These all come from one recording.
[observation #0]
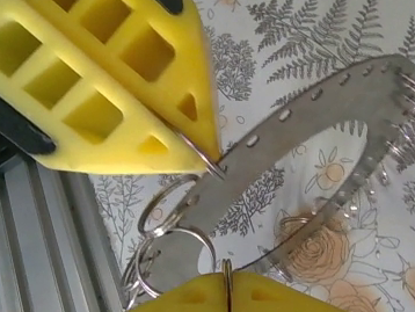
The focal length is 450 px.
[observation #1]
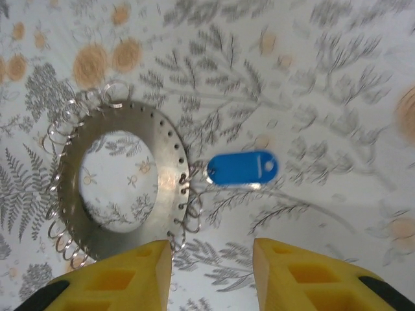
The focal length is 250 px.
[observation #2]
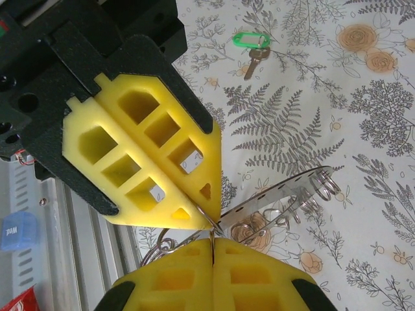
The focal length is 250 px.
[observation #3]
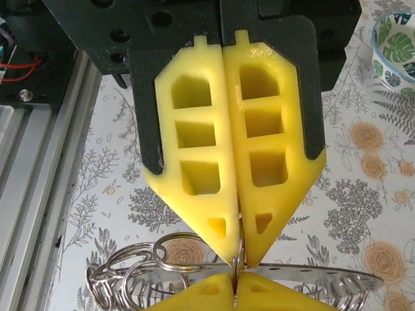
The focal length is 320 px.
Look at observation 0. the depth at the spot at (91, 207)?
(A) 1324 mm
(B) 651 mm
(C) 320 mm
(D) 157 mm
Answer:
C
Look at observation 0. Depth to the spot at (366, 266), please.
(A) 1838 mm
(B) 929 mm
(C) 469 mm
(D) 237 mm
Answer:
D
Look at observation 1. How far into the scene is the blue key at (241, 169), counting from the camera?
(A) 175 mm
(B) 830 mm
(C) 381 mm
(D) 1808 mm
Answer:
A
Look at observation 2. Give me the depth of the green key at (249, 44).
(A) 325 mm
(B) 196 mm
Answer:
A
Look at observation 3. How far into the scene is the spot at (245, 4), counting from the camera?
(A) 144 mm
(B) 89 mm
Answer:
B
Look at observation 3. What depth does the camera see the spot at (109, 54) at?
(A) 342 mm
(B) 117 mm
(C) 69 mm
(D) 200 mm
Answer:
B
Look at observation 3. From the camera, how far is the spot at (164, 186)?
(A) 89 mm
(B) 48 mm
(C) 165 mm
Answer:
A
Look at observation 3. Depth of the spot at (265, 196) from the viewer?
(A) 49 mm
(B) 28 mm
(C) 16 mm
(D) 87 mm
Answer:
D
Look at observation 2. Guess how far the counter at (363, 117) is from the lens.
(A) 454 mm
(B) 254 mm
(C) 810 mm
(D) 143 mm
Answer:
B
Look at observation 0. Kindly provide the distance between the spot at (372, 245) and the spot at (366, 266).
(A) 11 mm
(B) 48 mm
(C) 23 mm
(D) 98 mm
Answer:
A
